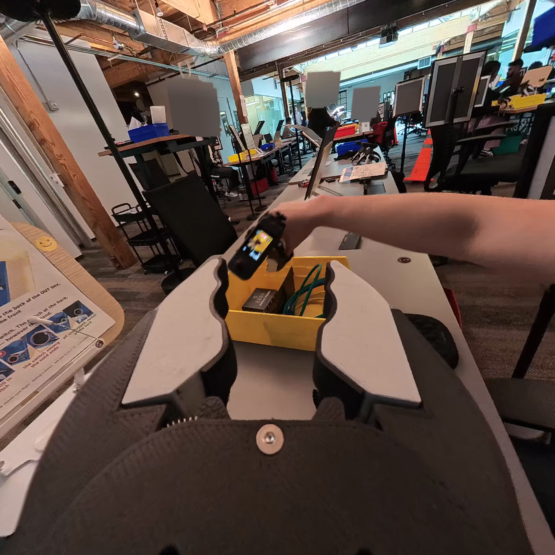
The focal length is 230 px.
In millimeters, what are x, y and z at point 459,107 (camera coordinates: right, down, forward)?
(1049, -976, 1341)

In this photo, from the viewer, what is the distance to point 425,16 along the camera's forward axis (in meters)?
4.49

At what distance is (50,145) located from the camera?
2.17 metres

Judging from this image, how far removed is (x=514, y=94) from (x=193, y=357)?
18.266 feet

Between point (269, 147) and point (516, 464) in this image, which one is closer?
point (516, 464)

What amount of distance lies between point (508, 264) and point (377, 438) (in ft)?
1.33

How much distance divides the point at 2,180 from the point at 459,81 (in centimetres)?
460.2

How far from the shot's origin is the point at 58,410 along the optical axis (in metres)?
0.45

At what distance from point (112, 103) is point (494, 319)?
22.070ft

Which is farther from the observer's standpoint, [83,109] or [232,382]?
[83,109]

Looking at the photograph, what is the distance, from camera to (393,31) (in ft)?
15.54

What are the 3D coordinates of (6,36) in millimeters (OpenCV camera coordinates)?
(-2886, -2572, 2482)

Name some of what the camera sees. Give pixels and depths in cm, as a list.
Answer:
- grey bench [399,288]: 56.5 cm
- yellow bin [270,329]: 44.9 cm
- black switch [260,299]: 57.7 cm

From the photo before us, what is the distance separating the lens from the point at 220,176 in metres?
4.54

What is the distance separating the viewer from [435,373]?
6.7 centimetres

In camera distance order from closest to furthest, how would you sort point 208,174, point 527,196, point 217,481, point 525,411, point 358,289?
point 217,481 < point 358,289 < point 525,411 < point 527,196 < point 208,174

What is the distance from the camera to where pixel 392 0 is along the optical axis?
420.9cm

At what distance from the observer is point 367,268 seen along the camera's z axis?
0.66 meters
